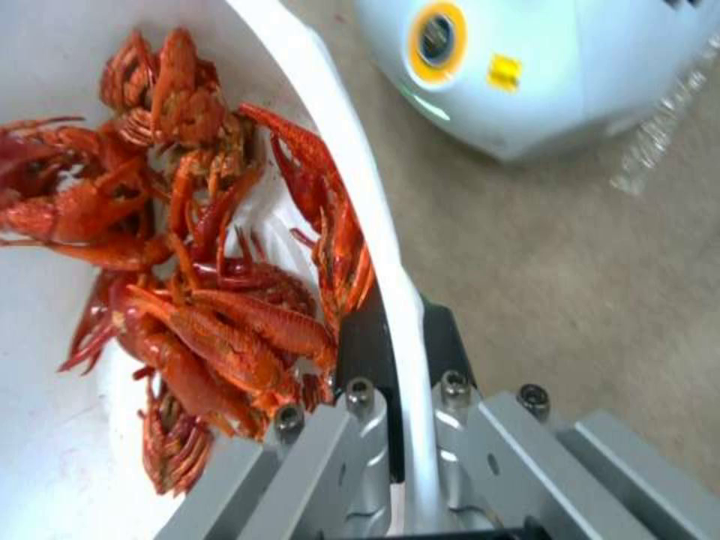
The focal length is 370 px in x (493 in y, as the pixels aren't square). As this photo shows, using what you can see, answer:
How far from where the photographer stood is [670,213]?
595mm

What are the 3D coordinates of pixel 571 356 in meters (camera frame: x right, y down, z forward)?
(0.381, 0.115, 0.657)

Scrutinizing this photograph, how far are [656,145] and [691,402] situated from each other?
1.054 feet

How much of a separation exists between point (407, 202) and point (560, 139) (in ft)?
1.005

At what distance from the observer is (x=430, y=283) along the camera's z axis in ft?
2.462

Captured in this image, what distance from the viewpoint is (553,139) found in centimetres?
52.7

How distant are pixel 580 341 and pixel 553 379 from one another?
69 millimetres

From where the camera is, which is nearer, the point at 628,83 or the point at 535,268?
the point at 628,83

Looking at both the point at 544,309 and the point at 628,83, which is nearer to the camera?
the point at 628,83

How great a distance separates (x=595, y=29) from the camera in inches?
17.88

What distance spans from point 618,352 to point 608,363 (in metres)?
0.021

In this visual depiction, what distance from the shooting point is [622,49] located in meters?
0.461

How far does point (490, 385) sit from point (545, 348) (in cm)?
11.5

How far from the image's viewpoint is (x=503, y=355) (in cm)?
70.3

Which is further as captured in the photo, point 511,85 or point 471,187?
point 471,187

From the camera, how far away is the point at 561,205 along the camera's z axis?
0.652 metres

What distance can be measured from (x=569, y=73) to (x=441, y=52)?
0.164m

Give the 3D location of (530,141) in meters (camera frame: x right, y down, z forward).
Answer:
(0.246, -0.141, 0.527)

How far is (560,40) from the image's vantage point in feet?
1.501

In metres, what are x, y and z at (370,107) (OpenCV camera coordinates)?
(0.022, -0.264, 0.783)

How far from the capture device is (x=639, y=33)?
461mm
